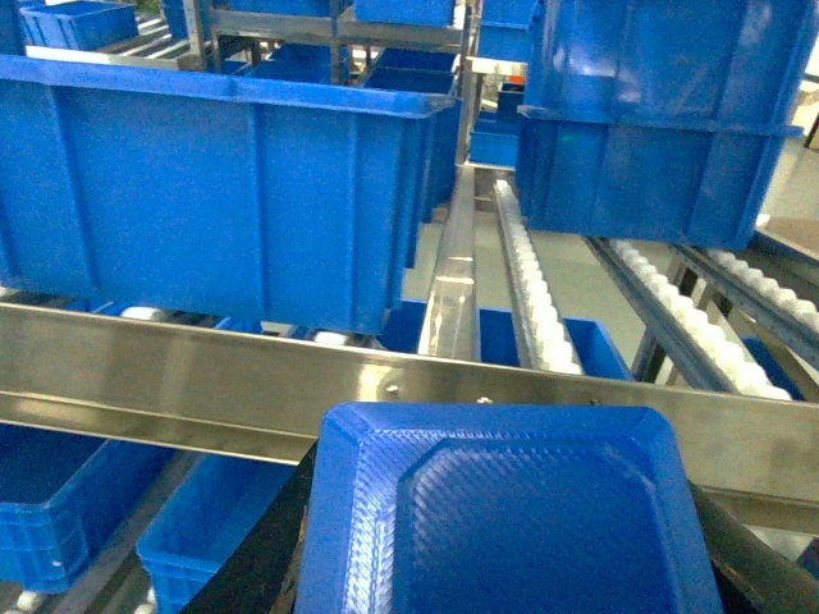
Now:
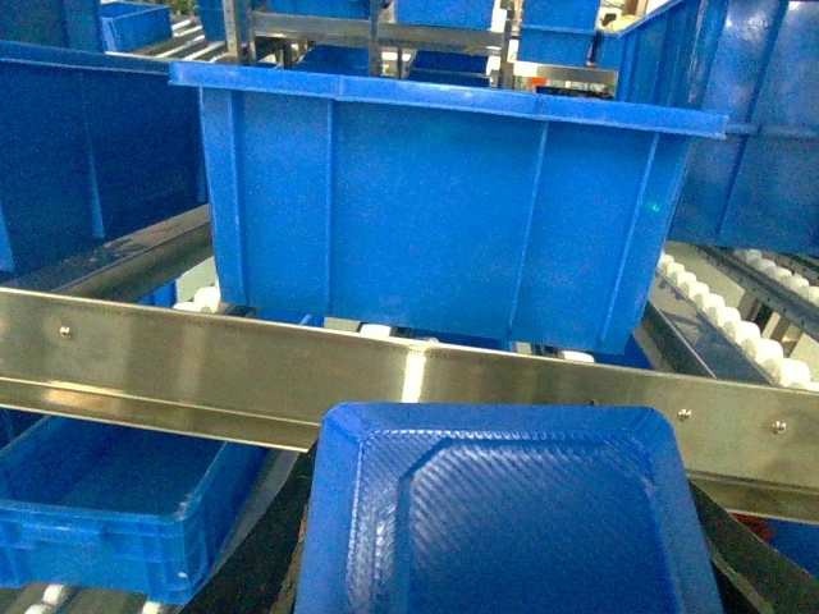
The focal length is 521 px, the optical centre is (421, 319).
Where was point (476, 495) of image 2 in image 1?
moved
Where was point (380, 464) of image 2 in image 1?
moved
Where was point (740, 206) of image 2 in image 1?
[610, 195]
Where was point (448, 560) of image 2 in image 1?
on the gripper
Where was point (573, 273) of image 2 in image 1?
[310, 255]
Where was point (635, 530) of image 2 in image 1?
on the gripper
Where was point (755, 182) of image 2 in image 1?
[622, 171]
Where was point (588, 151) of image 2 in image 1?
[294, 133]
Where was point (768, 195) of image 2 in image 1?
[636, 183]
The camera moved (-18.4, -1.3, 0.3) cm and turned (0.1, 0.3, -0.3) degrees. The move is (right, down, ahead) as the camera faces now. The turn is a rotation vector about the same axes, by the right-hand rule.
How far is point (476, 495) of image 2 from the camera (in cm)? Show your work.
In image 1: it moved, so can't triangulate
Estimated depth ≈ 6.5 cm
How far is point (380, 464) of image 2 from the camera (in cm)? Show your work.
In image 1: it moved, so can't triangulate
Estimated depth ≈ 6.5 cm
